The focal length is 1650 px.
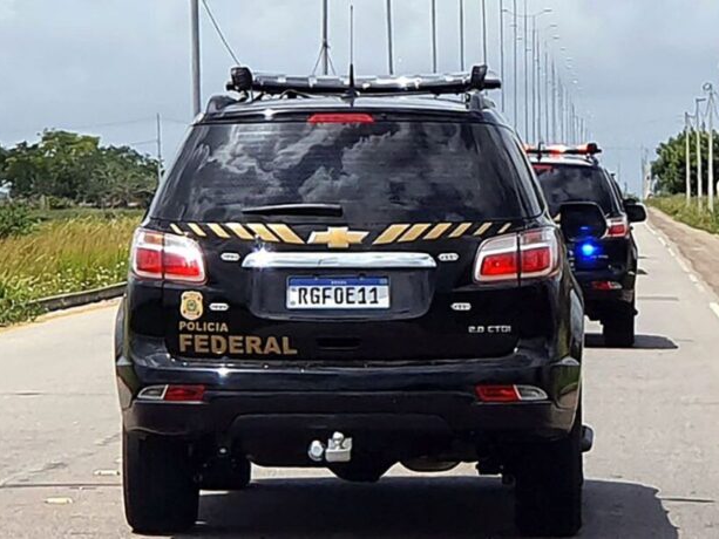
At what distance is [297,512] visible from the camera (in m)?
8.19

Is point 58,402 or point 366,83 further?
point 58,402

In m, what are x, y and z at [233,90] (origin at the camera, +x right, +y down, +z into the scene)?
(-0.60, -0.85, 7.89)

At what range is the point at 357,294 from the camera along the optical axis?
6.54 meters

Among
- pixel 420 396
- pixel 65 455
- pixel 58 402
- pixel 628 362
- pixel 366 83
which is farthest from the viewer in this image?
pixel 628 362

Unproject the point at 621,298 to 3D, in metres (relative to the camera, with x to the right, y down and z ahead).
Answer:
(2.64, 0.29, 16.65)

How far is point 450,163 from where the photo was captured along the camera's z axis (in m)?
6.77

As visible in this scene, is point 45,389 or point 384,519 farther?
point 45,389

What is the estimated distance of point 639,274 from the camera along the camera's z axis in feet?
111

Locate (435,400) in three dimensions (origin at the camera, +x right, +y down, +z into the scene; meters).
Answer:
(0.30, 0.52, 6.51)

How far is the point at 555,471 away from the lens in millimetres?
7177

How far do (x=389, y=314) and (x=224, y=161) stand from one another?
0.97 m

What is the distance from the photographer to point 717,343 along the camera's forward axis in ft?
58.9

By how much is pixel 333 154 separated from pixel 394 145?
0.25 m

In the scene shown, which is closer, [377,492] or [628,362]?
[377,492]

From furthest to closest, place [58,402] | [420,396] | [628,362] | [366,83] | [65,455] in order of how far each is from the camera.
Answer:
[628,362]
[58,402]
[65,455]
[366,83]
[420,396]

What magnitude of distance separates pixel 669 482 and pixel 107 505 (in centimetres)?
308

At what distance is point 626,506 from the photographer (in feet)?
27.4

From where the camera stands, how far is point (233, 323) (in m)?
6.56

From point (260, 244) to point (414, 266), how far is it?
2.03ft

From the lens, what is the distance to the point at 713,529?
7.79 meters

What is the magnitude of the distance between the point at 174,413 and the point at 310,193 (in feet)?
3.40

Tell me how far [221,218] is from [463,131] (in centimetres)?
108
